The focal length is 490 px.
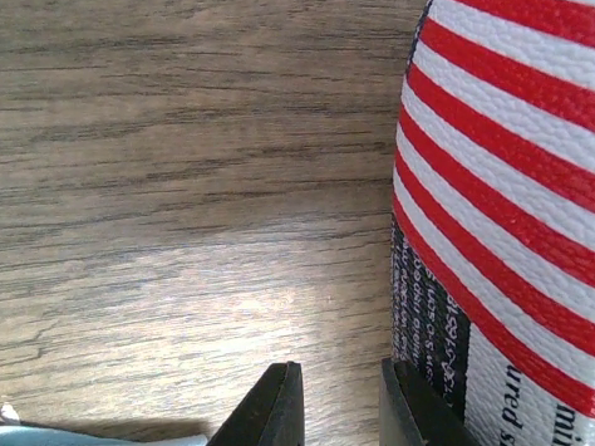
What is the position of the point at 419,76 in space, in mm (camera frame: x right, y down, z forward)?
(21, -25, 82)

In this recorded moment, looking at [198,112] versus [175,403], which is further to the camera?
[175,403]

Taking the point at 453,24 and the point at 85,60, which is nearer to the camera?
the point at 453,24

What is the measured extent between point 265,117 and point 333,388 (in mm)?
81

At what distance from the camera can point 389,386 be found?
0.264 ft

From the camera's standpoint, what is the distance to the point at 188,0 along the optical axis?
0.363ft

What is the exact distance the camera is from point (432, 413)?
68 millimetres

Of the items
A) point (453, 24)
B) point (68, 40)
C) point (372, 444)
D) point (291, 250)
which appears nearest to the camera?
point (453, 24)

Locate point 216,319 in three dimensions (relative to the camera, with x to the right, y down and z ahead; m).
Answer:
(-0.021, 0.026, 0.134)

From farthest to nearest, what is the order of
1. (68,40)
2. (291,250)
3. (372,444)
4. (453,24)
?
(372,444) > (291,250) > (68,40) > (453,24)

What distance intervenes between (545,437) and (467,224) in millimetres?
30

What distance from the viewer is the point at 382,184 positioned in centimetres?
13.1

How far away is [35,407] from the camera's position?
132mm

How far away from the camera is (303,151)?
12.5 centimetres

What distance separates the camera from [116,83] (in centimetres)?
11.3

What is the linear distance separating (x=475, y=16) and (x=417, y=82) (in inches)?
0.72

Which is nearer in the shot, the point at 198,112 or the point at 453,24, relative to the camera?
the point at 453,24

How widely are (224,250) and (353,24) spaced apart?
6.5 cm

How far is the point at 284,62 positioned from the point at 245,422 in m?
0.082

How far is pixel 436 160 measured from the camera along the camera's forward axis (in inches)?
3.08

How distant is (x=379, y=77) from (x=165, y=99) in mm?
52

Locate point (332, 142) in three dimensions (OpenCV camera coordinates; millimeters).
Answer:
(9, -21, 125)

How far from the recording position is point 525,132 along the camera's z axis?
5.8cm
